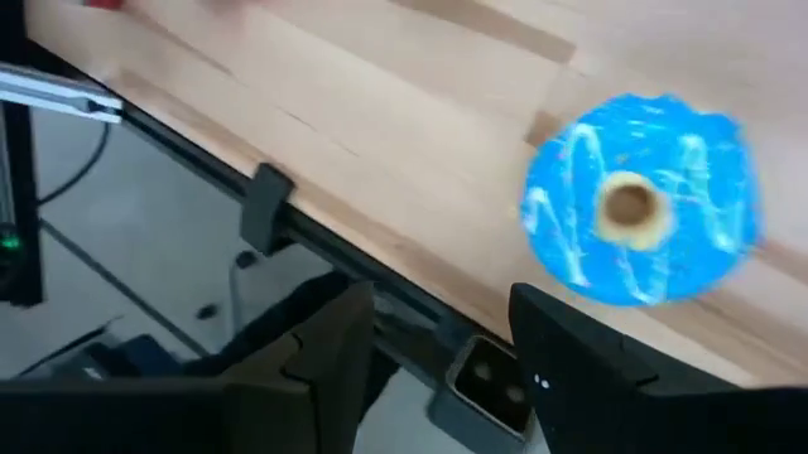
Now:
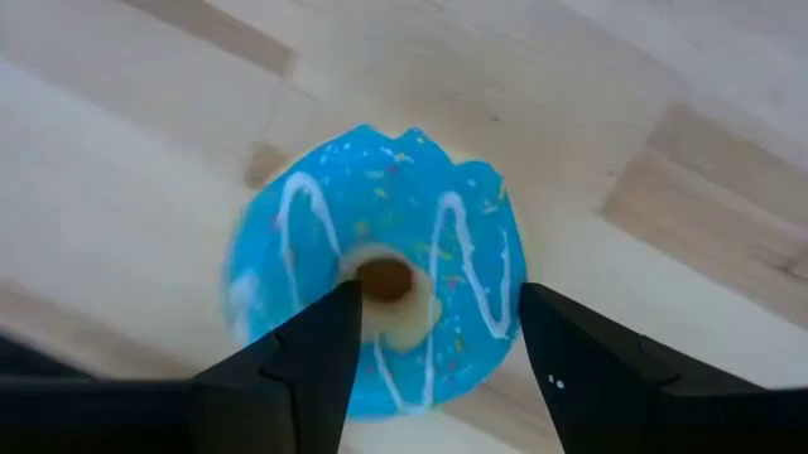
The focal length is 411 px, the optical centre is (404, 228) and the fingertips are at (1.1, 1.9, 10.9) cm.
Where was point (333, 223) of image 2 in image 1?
[603, 156]
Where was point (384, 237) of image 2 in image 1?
[636, 168]
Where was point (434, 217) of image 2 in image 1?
[679, 152]
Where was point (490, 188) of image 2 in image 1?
[727, 132]
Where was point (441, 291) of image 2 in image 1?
[678, 209]
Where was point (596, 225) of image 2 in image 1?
out of view
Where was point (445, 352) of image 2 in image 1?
[678, 255]
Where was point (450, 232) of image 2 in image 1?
[691, 164]
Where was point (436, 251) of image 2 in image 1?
[677, 178]
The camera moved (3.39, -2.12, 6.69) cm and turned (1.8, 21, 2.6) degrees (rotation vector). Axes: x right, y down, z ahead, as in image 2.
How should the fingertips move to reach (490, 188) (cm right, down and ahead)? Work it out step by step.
Same point in image 1: (727, 132)
Lens distortion: too large to triangulate
Depth ≈ 10.4 cm
Right of the camera = (x - centre x) × depth / focal length = (490 - 404) × 10.4 / 411 = 2.2 cm
Down from the camera = (y - centre y) × depth / focal length = (188 - 228) × 10.4 / 411 = -1.0 cm
Offset = (right, down, depth) - fingertips = (2.2, -1.0, 10.4) - (1.1, 1.9, 10.9) = (1.1, -2.9, -0.5) cm
Between the fingers? no
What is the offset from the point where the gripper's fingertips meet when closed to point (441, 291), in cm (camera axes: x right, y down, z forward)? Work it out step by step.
Same point in image 1: (678, 209)
Lens distortion: small
Corrected for the turn = (678, 209) rotated by (-1.8, -21, -2.6) degrees = (496, 216)
Disparity in y = 216 - 291 = -75 px
Pixels from centre = 216 - 228 = -12 px
Depth = (focal length × move down - pixels from centre × move ahead) / disparity = (411 × (-2.12) - (-12) × 6.69) / (-75) = (-871.32 - (-80.28)) / (-75) = -791.04 / (-75) = 10.5 cm
Right of the camera = (x - centre x) × depth / focal length = (441 - 404) × 10.5 / 411 = 0.9 cm
Down from the camera = (y - centre y) × depth / focal length = (291 - 228) × 10.5 / 411 = 1.6 cm
Offset = (right, down, depth) - fingertips = (0.9, 1.6, 10.5) - (1.1, 1.9, 10.9) = (-0.2, -0.3, -0.4) cm
Between the fingers? yes
